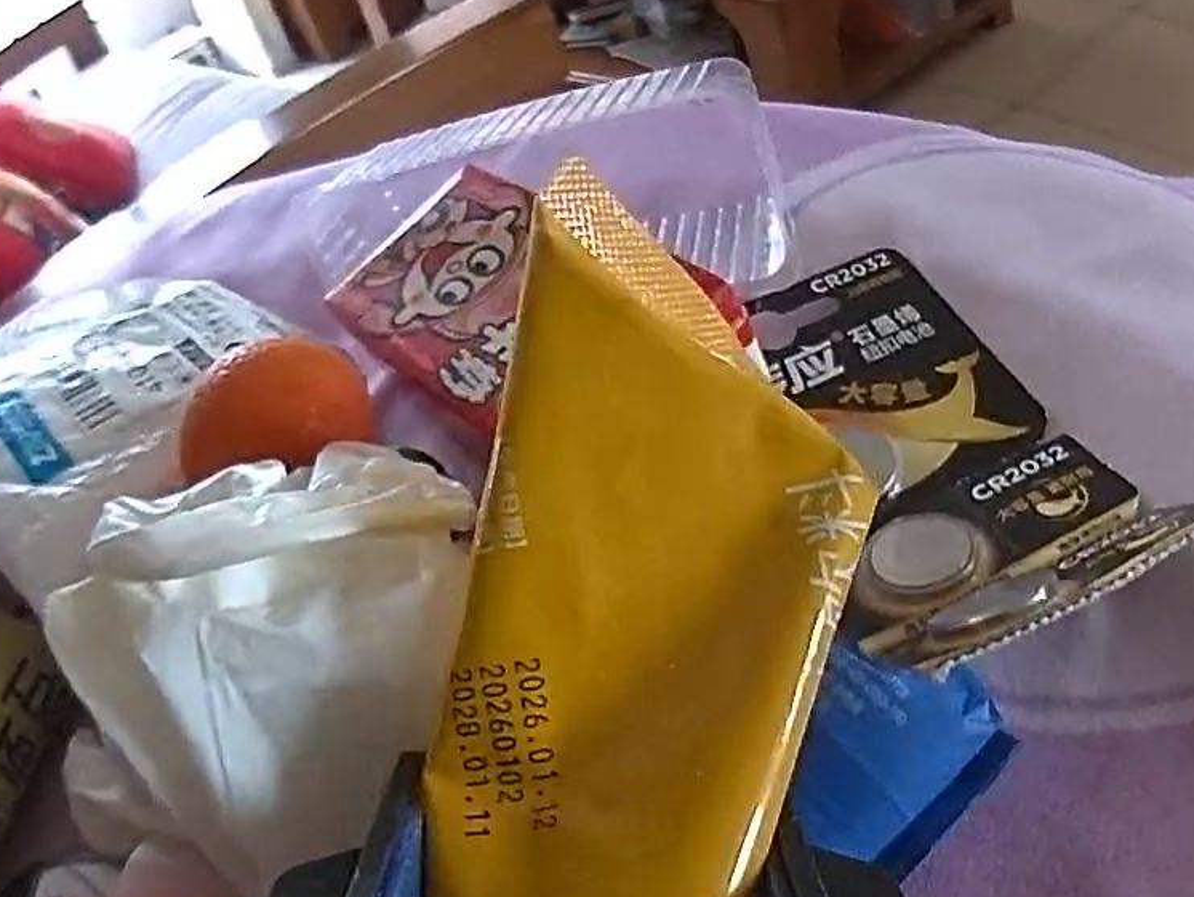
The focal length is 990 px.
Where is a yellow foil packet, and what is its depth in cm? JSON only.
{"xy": [612, 694], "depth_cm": 10.3}
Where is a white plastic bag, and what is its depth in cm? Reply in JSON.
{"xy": [261, 633], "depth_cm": 12.8}
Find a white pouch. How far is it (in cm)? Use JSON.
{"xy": [53, 425], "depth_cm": 19.3}
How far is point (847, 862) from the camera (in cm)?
9.6
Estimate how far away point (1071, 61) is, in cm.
165.2
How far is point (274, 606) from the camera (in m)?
0.129
